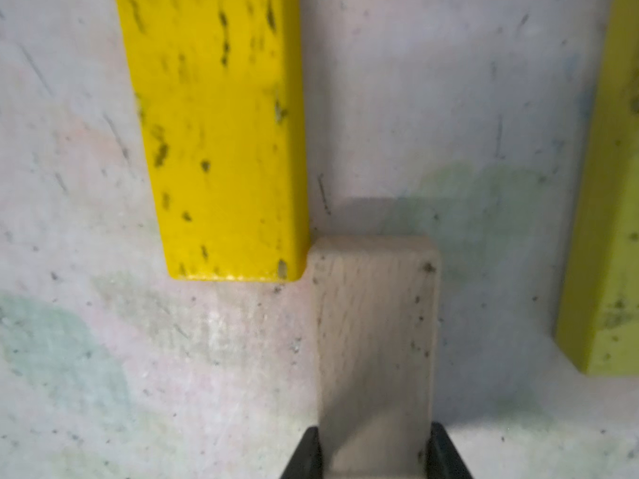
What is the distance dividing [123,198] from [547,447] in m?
0.14

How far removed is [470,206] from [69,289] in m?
0.11

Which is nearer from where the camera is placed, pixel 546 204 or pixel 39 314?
pixel 546 204

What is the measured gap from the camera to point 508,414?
87 mm

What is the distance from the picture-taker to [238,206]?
69mm

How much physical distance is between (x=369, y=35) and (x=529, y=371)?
91 mm

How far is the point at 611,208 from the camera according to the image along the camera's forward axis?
58 millimetres

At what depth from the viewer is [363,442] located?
7.8 centimetres

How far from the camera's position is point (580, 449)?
8.7 centimetres

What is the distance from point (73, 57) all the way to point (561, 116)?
11.0cm

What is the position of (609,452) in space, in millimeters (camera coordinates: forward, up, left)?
(86, -64, -93)

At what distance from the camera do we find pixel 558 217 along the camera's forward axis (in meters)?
0.07

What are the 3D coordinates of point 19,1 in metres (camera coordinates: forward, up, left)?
(0.080, 0.047, 0.062)

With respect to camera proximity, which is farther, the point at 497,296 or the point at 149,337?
the point at 149,337

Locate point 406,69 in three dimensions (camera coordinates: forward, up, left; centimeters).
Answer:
(6.9, 3.4, -1.9)

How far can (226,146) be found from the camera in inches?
2.59

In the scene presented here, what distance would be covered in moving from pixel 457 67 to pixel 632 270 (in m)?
0.06

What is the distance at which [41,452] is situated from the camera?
0.393 feet

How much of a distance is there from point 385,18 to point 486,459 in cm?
11.9

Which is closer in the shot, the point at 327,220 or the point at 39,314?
the point at 327,220

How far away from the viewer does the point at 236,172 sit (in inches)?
2.63
